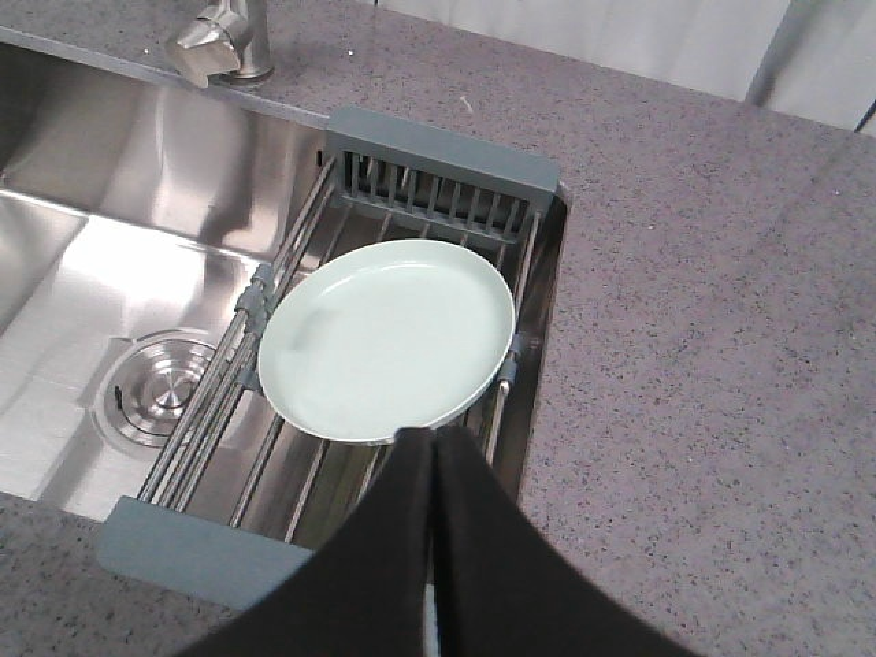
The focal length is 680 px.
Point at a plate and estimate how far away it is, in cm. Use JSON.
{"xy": [390, 338], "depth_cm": 48.6}
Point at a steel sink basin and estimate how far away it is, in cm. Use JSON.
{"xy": [147, 195], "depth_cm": 67.0}
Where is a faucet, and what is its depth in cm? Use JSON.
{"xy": [223, 41], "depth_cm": 50.2}
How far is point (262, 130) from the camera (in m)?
0.575
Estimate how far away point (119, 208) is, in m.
0.695
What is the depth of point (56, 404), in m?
0.597
